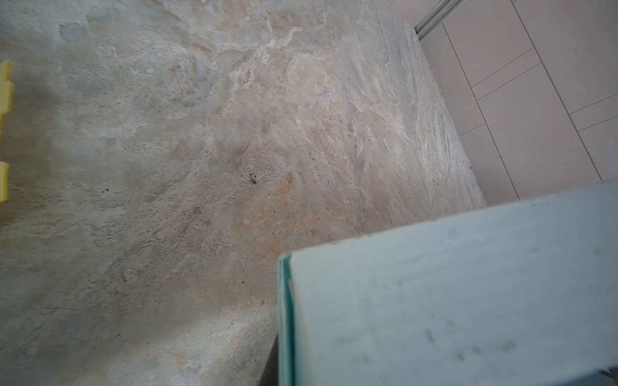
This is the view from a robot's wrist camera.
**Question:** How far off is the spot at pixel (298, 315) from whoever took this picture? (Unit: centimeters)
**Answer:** 6.0 centimeters

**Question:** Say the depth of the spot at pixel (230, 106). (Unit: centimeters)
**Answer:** 23.3 centimeters

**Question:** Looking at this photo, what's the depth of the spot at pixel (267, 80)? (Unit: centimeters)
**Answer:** 27.0 centimeters

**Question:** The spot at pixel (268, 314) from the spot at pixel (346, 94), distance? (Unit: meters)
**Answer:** 0.322 meters

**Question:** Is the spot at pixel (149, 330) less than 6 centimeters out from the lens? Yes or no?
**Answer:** No

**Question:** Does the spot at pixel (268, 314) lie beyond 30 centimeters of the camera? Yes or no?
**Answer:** No

